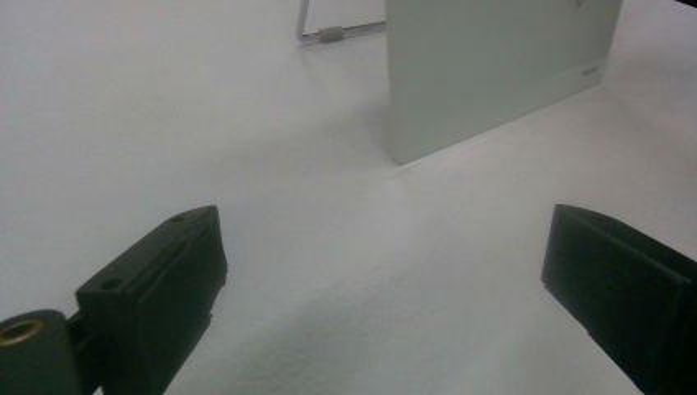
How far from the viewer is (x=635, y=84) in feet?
0.962

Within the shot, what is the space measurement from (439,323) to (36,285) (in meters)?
0.153

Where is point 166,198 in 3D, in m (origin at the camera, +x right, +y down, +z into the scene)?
(-0.084, 0.001, 0.165)

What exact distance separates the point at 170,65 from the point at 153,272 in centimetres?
22.2

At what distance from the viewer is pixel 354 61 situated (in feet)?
0.876

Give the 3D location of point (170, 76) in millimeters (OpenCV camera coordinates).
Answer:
(-115, -78, 230)

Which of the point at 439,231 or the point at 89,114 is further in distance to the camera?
the point at 89,114

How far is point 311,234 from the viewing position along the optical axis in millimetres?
161

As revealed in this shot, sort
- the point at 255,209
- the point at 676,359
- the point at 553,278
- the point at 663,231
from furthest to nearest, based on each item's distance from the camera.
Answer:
the point at 663,231, the point at 255,209, the point at 553,278, the point at 676,359

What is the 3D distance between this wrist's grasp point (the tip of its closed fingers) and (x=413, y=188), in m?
0.079

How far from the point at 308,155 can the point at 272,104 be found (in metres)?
0.051

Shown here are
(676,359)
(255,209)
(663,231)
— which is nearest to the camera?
(676,359)

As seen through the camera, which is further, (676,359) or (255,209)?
(255,209)

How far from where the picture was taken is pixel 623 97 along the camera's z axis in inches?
10.91

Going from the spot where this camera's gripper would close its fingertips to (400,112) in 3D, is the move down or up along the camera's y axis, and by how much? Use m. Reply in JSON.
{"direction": "up", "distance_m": 0.050}

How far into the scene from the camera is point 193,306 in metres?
0.072

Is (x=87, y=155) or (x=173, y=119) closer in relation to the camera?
(x=87, y=155)

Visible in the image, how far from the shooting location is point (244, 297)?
0.138 meters

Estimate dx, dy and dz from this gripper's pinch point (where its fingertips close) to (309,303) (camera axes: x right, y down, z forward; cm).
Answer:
(-2.5, 3.5, 2.6)

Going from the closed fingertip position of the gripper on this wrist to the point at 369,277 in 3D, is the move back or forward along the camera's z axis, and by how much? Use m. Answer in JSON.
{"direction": "forward", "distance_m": 0.037}

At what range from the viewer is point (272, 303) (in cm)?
13.7

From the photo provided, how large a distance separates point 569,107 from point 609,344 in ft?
0.774

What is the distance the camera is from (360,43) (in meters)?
0.289

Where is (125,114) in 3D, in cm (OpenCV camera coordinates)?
(-12.6, -4.7, 20.1)

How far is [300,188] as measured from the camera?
0.178 m

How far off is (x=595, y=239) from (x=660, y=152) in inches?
8.87

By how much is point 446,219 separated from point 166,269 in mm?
138
